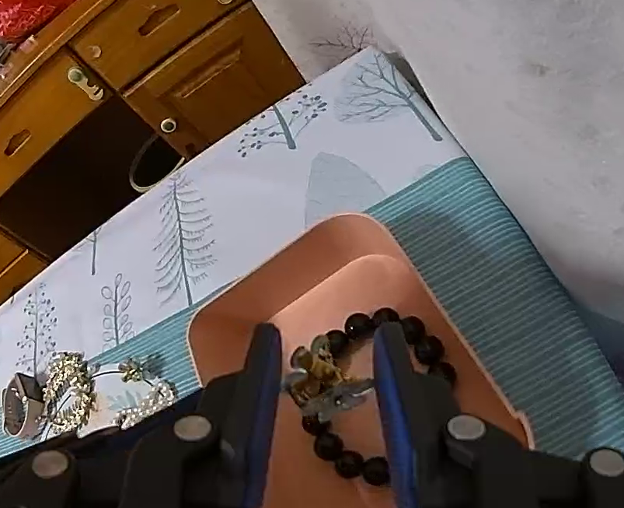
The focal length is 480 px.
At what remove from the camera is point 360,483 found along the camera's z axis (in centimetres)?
22.6

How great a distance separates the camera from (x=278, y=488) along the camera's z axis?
232mm

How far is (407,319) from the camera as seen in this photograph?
0.246m

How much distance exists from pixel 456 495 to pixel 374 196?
0.827 ft

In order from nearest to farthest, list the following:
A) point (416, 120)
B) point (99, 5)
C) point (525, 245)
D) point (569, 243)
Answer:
point (569, 243) → point (525, 245) → point (416, 120) → point (99, 5)

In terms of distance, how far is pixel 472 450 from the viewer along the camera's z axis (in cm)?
7.6

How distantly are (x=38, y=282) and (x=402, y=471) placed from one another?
515 mm

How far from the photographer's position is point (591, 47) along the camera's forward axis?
9.0cm

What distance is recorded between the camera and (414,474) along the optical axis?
3.01 inches

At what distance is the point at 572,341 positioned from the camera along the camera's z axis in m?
0.211

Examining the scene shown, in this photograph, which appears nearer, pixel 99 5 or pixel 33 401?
pixel 33 401

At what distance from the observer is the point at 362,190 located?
1.043 feet

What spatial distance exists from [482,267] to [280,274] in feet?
0.378

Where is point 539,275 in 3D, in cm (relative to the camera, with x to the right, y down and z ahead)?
(12.2, 1.3, 23.5)

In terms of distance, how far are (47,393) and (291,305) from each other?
0.262 meters

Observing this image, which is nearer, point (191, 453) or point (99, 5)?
point (191, 453)

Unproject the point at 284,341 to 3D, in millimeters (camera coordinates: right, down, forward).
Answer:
(-17, 54, 290)

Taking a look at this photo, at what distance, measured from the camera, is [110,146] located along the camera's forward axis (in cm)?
142.3

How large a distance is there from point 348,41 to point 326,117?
27.4cm

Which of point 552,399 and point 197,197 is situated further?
point 197,197

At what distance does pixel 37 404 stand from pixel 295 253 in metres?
0.296

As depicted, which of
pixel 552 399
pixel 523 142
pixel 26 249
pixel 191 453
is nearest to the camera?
pixel 191 453

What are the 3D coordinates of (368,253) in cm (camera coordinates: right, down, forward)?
(3.4, 0.0, 28.5)
